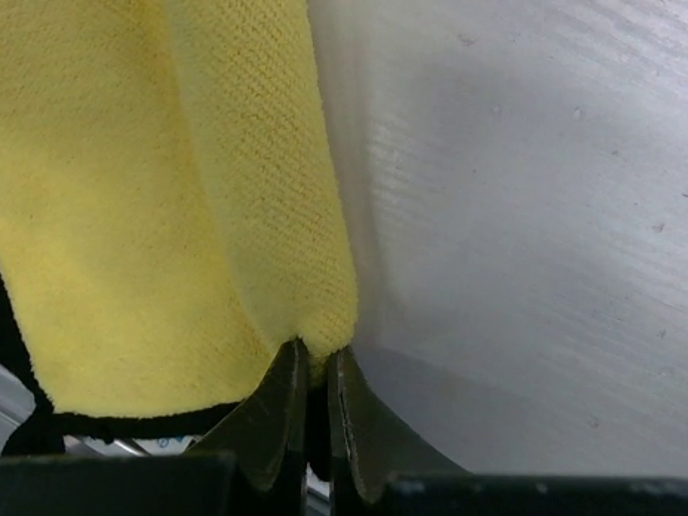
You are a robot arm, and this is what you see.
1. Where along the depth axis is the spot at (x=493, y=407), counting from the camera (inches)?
I'd say 5.8 in.
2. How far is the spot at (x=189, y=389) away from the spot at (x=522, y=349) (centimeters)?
They're about 8.8 cm apart.
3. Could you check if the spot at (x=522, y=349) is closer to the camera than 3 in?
nope
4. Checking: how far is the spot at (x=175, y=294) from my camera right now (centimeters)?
It's roughly 15.5 cm from the lens.
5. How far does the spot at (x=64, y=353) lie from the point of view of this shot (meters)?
Maybe 0.166 m.
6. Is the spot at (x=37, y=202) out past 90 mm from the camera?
yep
